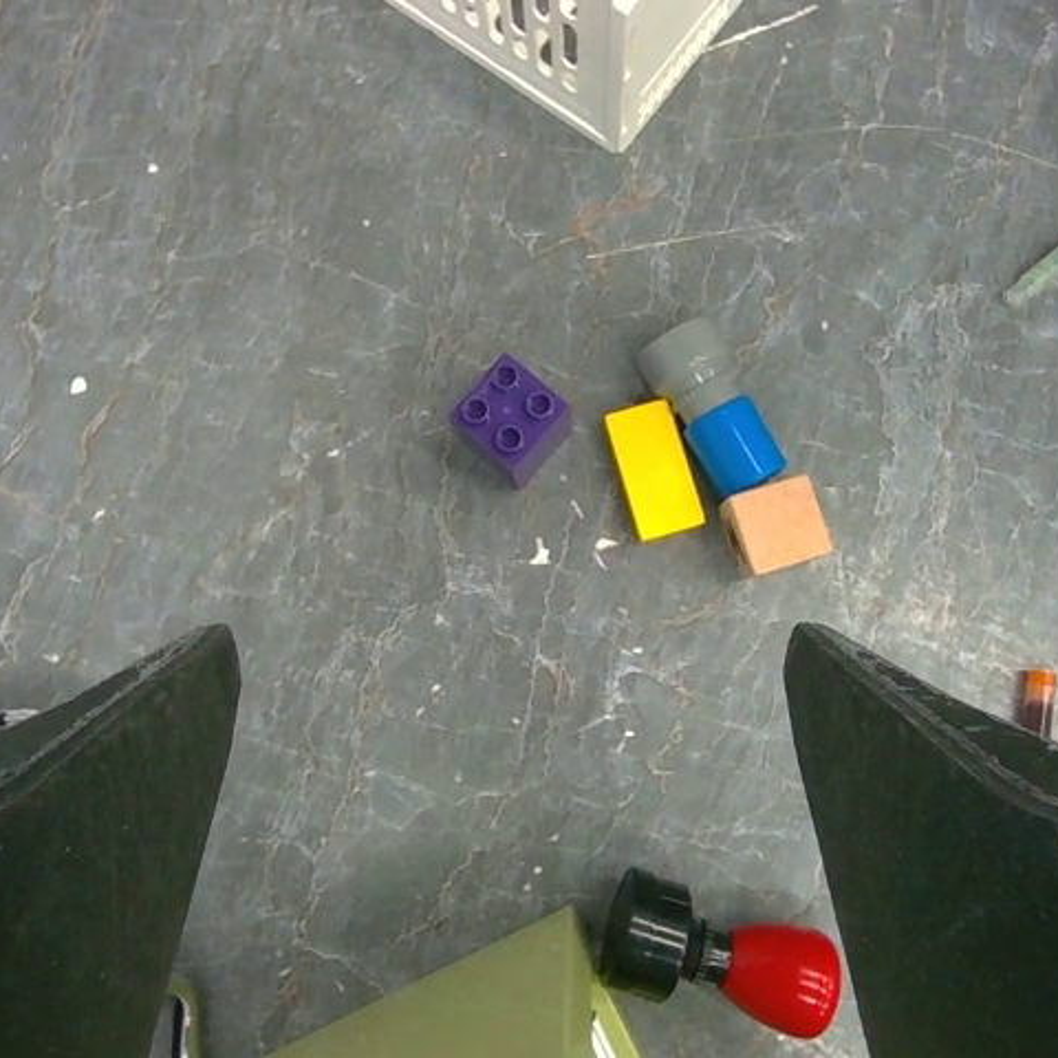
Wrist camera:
Once the picture is given a quarter turn to the left, is the tan wooden block near <776, 530> positioned lower or higher than the purple brick near <510, 417>?
(A) lower (B) higher
Answer: B
If you cut the photo vertically between the tan wooden block near <776, 530> and the purple brick near <510, 417>, would the purple brick near <510, 417> be on the right-hand piece?
(A) yes (B) no
Answer: B
